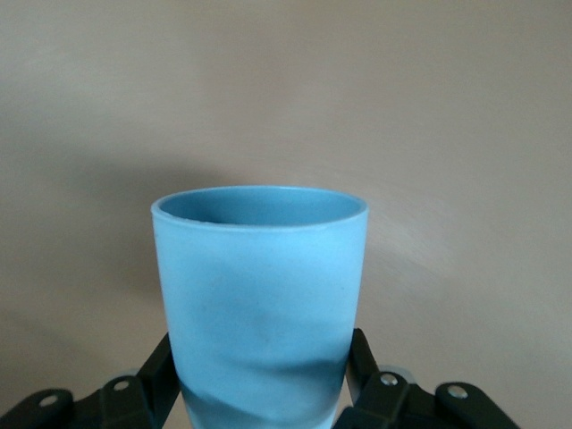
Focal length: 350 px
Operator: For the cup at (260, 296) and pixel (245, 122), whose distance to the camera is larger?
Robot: pixel (245, 122)
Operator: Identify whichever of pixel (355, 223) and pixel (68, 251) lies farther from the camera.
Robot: pixel (68, 251)
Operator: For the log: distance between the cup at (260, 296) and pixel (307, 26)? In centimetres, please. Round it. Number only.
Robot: 24
